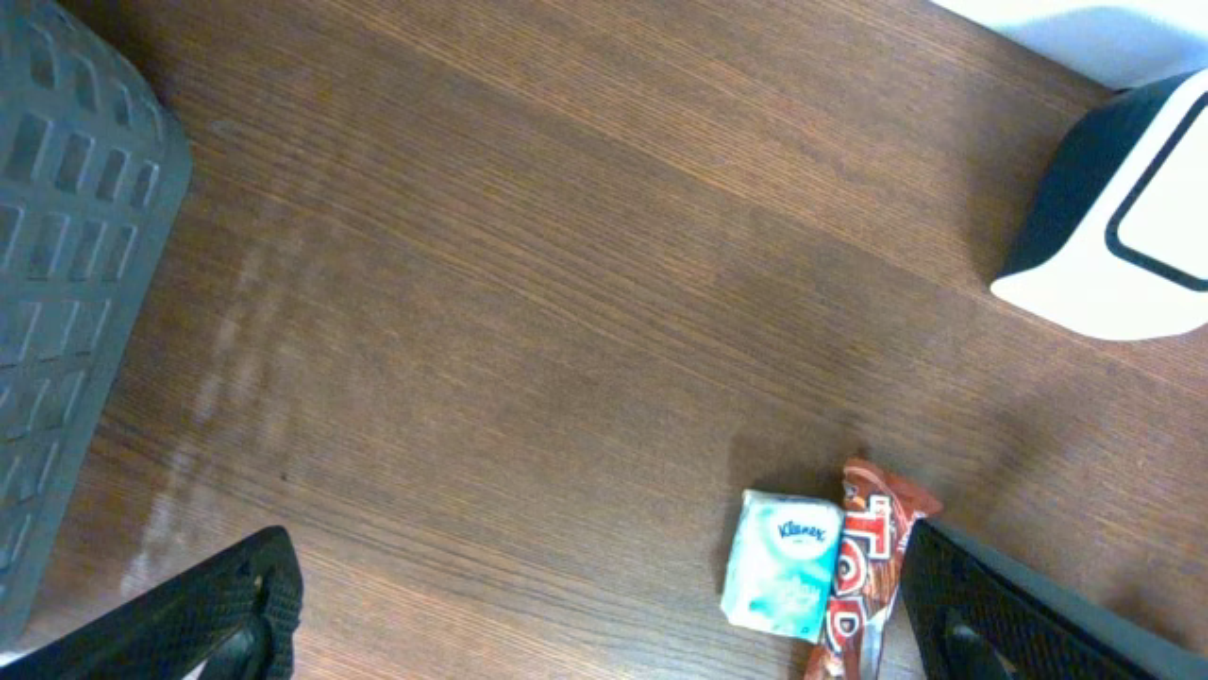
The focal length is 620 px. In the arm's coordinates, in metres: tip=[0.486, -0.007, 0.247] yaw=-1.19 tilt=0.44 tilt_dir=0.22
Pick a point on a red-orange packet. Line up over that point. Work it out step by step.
Red-orange packet: pixel (888, 501)
Where the gripper would land: (570, 392)
Error right in the image ~ 0.174 m
Error up in the image ~ -0.057 m
Image right, in the arm's axes = (cos(yaw), sin(yaw)) = (cos(-1.19), sin(-1.19)) = (0.372, -0.928)
Image up, in the arm's axes = (-sin(yaw), cos(yaw)) = (0.928, 0.372)
Move = error right * image right + error up * image up = 0.174 * (0.372, -0.928) + (-0.057) * (0.928, 0.372) = (0.012, -0.183) m
Goal = tip + move = (0.486, -0.007) + (0.012, -0.183) = (0.498, -0.190) m
Length of the move = sqrt(0.012**2 + (-0.183)**2) = 0.183 m
Lined up already (within 0.02 m)? 0.183 >= 0.02, so no
